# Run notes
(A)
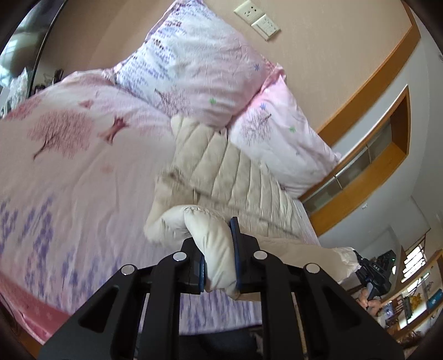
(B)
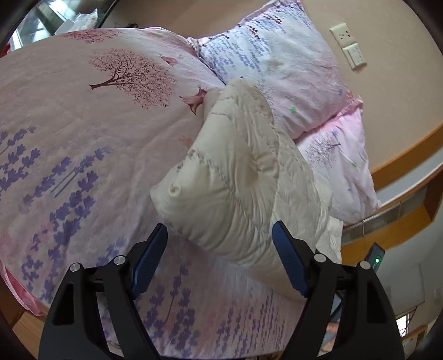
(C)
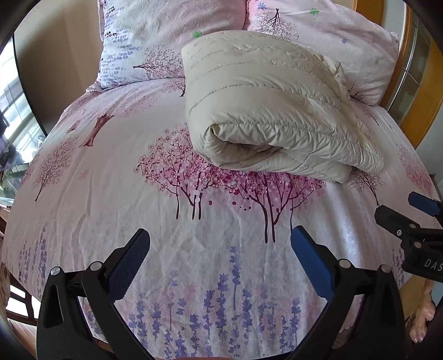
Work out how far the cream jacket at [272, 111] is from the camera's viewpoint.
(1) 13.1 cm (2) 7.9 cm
1
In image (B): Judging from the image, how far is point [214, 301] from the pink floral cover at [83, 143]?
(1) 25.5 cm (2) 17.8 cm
2
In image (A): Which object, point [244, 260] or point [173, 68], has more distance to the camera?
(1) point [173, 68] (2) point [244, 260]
1
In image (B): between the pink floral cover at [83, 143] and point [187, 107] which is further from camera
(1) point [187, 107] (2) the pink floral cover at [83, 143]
1
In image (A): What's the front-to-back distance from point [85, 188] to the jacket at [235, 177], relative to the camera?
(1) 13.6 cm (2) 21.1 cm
2
